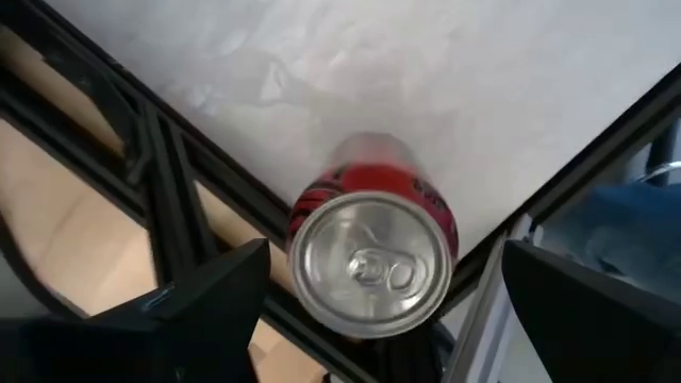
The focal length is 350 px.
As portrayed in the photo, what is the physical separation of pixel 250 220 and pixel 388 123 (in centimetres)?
11.8

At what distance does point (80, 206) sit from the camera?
250 millimetres

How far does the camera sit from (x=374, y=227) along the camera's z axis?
0.392 feet

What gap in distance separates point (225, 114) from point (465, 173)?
16.9 cm

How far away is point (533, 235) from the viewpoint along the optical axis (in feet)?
0.794

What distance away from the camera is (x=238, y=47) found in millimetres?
219

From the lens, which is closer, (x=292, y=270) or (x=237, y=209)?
(x=292, y=270)

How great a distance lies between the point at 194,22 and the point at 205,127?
0.065 metres

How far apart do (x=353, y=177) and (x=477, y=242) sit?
163mm

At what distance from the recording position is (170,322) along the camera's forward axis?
0.196 feet

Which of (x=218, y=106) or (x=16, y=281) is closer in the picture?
(x=218, y=106)

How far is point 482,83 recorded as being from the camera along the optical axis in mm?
217

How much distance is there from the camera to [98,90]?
8.01 inches

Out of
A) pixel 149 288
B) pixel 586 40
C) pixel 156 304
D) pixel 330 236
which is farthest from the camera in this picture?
pixel 149 288

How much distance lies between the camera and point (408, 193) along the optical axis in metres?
0.119

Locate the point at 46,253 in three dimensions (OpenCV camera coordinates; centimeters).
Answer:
(-23.5, 4.7, 26.9)

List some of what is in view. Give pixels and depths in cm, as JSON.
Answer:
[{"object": "red soda can", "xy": [374, 256], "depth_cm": 12.3}]

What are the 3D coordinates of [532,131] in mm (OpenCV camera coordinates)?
(124, -42, 224)
